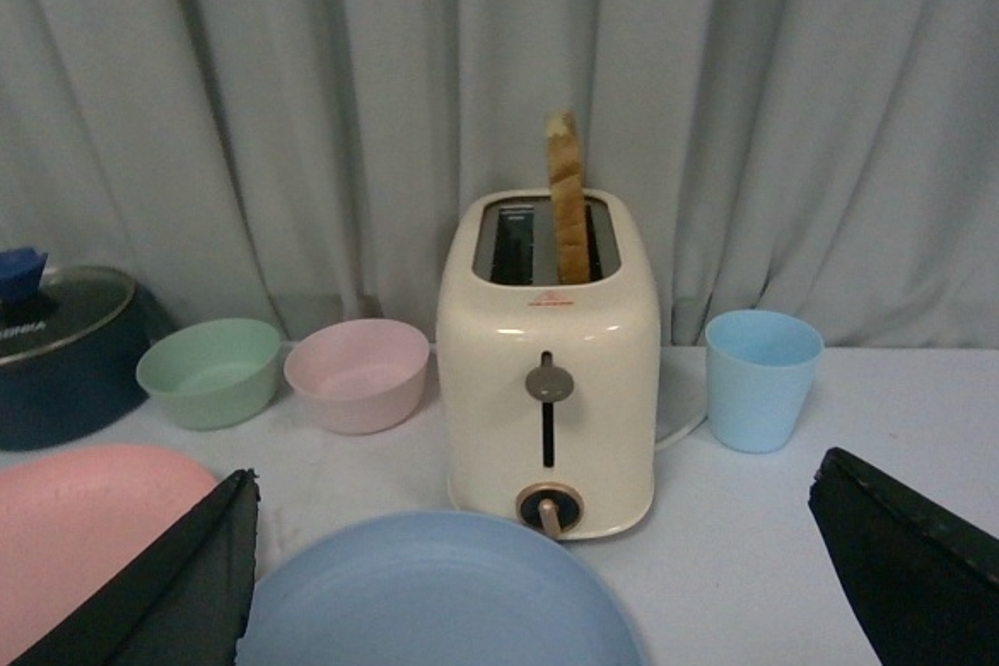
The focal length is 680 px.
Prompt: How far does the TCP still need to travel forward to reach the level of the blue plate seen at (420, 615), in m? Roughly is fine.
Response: 0.17

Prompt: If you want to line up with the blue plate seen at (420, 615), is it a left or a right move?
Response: left

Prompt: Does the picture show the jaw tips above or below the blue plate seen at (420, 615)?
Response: above

